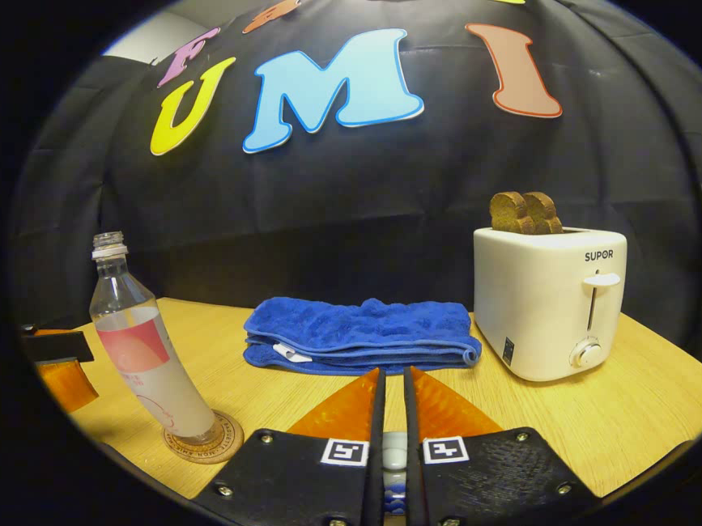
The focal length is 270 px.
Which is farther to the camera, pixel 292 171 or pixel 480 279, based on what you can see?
pixel 292 171

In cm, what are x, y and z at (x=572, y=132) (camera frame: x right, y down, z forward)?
(40.5, -28.6, 29.1)

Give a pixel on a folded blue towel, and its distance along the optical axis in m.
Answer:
(358, 337), 0.298 m

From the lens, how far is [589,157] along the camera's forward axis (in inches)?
11.42

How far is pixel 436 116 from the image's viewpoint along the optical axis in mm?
347

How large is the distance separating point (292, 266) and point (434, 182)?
29.3cm

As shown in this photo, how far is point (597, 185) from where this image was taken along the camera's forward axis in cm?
29.4

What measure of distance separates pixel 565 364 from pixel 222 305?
635 mm

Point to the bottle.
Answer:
(147, 350)

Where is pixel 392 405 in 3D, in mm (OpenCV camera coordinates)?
(33, 151, 205)

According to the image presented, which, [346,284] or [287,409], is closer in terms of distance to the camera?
[287,409]

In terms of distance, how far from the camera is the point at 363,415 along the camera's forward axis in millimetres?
91

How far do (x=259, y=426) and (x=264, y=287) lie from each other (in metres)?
0.34

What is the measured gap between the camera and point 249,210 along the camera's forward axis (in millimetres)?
459

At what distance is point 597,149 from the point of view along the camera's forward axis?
10.89 inches

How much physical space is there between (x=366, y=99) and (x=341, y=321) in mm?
408

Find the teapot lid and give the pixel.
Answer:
[393,451]

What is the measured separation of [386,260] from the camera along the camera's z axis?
0.42 m

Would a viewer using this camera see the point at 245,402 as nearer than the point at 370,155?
Yes

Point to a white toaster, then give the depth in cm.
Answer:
(548, 309), 16.4 cm

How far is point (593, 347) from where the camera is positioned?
0.14 m
